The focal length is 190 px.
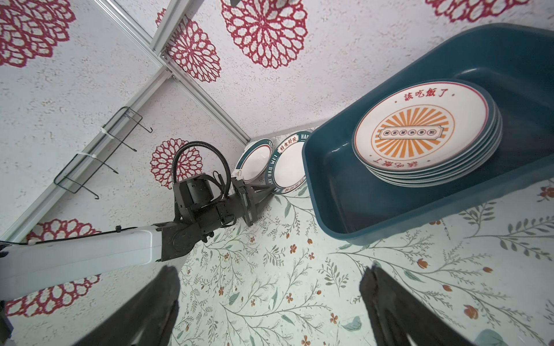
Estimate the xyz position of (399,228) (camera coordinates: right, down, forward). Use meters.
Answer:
(0.165, 0.075, 0.256)

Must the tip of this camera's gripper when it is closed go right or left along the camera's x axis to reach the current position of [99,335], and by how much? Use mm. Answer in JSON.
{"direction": "left", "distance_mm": 51}

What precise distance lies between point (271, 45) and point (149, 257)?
49.6 centimetres

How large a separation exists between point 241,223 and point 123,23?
64.4cm

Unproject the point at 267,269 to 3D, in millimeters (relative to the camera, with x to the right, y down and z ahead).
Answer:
(-15, 195, 397)

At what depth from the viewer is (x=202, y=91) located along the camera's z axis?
718 mm

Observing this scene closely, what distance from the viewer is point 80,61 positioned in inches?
20.28

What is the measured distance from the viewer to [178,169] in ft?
2.229

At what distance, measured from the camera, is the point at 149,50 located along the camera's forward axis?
2.005ft

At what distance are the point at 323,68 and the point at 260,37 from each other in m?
0.168

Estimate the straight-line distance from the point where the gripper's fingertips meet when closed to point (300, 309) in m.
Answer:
0.280

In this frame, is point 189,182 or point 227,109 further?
point 227,109

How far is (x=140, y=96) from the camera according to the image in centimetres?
58.5

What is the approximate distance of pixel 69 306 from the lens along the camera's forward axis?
0.489 m

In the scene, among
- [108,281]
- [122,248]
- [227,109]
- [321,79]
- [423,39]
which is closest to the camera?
[122,248]

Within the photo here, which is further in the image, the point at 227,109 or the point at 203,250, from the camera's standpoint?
the point at 227,109

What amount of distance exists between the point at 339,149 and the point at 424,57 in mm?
212

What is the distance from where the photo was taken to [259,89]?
0.605m

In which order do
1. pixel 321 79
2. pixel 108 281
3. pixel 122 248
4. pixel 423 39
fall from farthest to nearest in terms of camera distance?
1. pixel 108 281
2. pixel 321 79
3. pixel 423 39
4. pixel 122 248

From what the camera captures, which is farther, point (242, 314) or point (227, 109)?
point (227, 109)

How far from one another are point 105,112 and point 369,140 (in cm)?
68.6

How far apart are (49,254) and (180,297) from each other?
0.353 m

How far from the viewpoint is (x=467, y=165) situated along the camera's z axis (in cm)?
24.4

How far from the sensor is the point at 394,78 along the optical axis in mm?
369

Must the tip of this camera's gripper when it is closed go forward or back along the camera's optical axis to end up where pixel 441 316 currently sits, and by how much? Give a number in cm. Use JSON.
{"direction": "forward", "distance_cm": 12.2}

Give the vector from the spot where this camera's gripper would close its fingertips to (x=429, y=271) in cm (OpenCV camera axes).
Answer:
(19.5, 7.2, 14.9)

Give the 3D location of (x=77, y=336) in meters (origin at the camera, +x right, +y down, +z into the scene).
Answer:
(-0.507, 0.404, 0.497)
